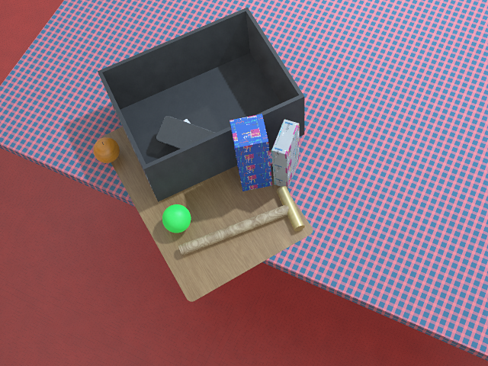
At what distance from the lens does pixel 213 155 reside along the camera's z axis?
1624 millimetres

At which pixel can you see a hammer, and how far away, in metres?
(250,223), 1.616 metres

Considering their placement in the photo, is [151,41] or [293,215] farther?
[151,41]

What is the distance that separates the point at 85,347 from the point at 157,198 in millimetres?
902

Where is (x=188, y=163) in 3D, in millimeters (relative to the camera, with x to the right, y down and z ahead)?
(-127, -45, 1603)

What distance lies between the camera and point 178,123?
5.611 ft

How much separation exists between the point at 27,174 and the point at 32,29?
705 mm

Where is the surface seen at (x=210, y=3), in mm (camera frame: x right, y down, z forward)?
(-93, -504, 1955)

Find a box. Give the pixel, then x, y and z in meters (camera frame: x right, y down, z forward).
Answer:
(286,153), at (0.093, -0.064, 1.527)

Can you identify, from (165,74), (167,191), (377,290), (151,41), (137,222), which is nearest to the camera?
(377,290)

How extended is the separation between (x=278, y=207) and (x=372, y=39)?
1.839 ft

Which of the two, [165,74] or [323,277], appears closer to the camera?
[323,277]

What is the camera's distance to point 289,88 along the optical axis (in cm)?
164.6

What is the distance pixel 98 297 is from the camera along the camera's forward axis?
2.414 metres

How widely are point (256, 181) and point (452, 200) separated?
461 mm

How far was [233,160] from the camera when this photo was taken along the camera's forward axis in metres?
1.687

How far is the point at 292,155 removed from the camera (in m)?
1.596

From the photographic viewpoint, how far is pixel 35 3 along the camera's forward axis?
3.043 m

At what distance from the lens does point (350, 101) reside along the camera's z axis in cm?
177.5
